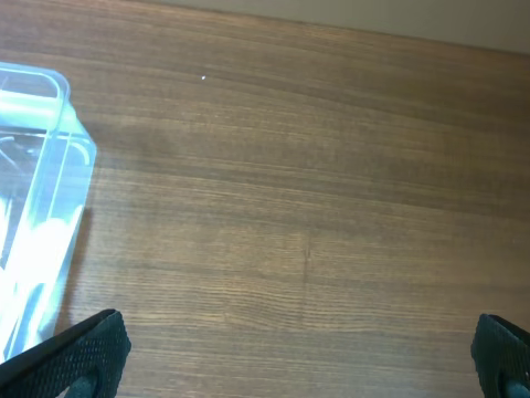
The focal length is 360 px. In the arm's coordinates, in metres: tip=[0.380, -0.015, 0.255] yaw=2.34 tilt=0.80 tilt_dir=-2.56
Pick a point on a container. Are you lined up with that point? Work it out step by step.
Container: pixel (21, 144)
Going straight down, the gripper lands at: (248, 331)
Offset right in the picture ≈ -0.240 m
Offset up in the picture ≈ 0.177 m
Picture right, in the arm's axes = (cos(yaw), sin(yaw)) = (cos(2.34), sin(2.34)) = (-0.696, 0.718)
Picture up, in the arm's axes = (-sin(yaw), cos(yaw)) = (-0.718, -0.696)
Move = offset right × picture right + offset up × picture up = -0.240 × (-0.696, 0.718) + 0.177 × (-0.718, -0.696) = (0.040, -0.296) m
Target = tip + move = (0.380, -0.015) + (0.040, -0.296) = (0.420, -0.311) m
Length of the move = √(0.040² + (-0.296)²) = 0.299 m
Lined up (within 0.02 m)? 0.299 ≥ 0.02, so no
